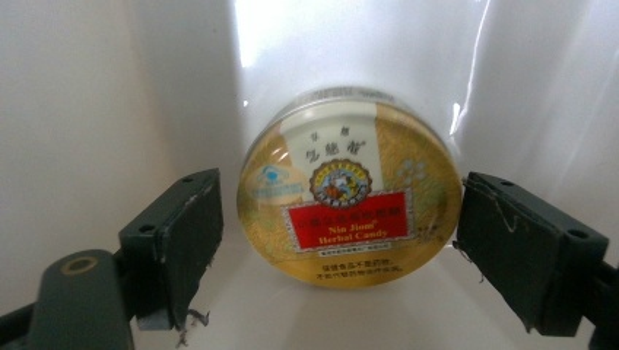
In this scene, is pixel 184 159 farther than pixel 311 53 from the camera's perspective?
Yes

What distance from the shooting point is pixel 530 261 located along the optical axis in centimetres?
7.0

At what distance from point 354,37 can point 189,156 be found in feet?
0.25

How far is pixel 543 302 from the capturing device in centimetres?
6.7

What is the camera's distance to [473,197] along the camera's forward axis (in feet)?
0.29

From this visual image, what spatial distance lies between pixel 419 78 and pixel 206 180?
0.249 feet

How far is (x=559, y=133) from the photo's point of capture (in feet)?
0.37

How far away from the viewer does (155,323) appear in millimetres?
69

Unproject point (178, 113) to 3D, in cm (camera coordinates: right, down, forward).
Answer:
(-4.8, -2.3, 11.7)

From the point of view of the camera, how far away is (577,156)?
116mm

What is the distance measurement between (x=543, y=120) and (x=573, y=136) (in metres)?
0.01

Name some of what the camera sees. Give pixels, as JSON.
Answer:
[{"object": "round gold candy tin", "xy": [349, 219]}, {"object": "white plastic bin", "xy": [88, 110]}]

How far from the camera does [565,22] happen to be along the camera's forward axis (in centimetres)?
9.5

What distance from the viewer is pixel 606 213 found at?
0.13 meters

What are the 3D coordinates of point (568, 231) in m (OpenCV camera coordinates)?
(0.053, 0.012, 0.064)

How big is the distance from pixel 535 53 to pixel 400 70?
0.136ft

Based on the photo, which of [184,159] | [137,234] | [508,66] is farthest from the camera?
[184,159]

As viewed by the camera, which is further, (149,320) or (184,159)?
(184,159)
